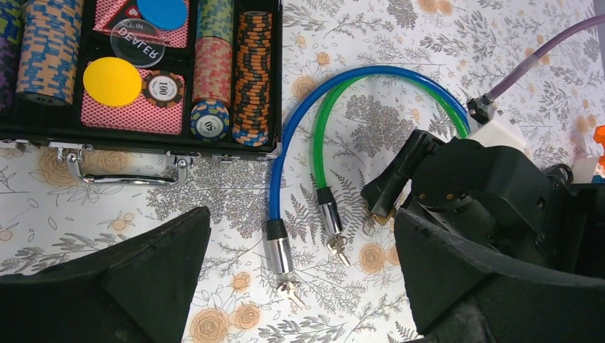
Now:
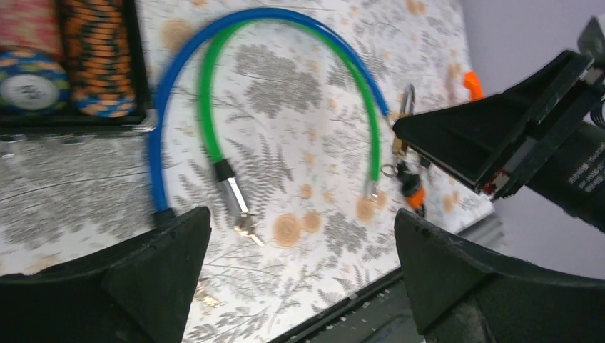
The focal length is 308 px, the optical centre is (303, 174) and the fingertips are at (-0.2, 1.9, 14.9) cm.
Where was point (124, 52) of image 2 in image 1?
[266, 101]
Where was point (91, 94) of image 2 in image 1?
[242, 129]
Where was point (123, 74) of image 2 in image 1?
[263, 116]
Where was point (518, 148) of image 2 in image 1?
out of view
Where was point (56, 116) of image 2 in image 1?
[220, 142]
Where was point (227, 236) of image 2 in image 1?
[320, 251]
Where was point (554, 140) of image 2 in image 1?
out of view
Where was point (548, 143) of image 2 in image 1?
out of view
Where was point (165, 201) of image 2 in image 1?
[278, 213]
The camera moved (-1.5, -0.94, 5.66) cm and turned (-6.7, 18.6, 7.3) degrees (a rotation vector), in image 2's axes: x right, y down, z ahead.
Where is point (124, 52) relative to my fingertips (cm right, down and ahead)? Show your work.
Same point in image 1: (266, 101)
Lens distortion: small, but the parallax is too slight for a reliable depth
Estimated depth ≈ 24.5 cm
Right of the camera ≈ -14.5 cm
Down from the camera ≈ -9.9 cm
Offset = (right, down, depth) − fingertips = (-14.5, -9.9, 24.5) − (-0.2, 1.9, 14.9) = (-14.3, -11.8, 9.6) cm
Between the fingers? no
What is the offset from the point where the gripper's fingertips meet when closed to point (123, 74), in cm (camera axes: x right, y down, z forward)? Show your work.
Same point in image 1: (263, 116)
Lens distortion: small, but the parallax is too slight for a reliable depth
Estimated depth ≈ 24.1 cm
Right of the camera ≈ -14.3 cm
Down from the camera ≈ -7.9 cm
Offset = (right, down, depth) − fingertips = (-14.3, -7.9, 24.1) − (-0.2, 1.9, 14.9) = (-14.1, -9.8, 9.2) cm
Between the fingers? no
